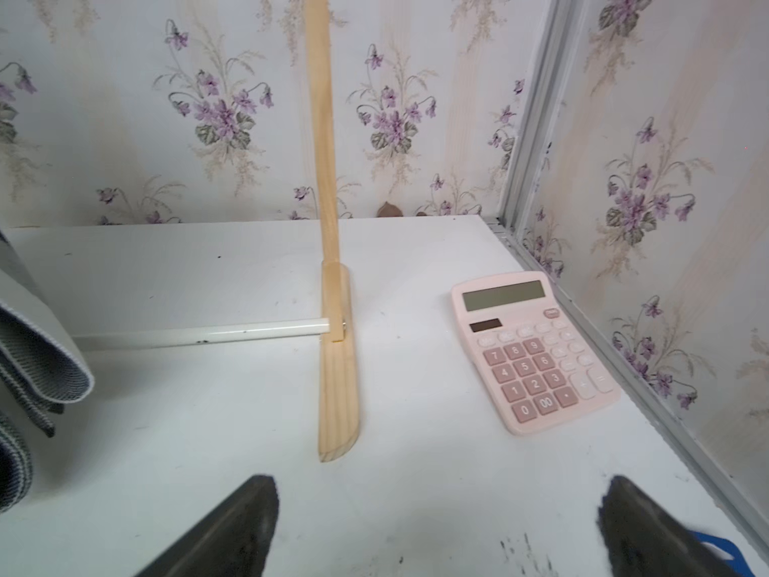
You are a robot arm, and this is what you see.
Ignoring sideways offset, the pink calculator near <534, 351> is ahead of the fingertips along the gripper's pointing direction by 194 millimetres.
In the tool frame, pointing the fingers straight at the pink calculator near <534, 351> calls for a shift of 92 millimetres to the right and 88 millimetres down.
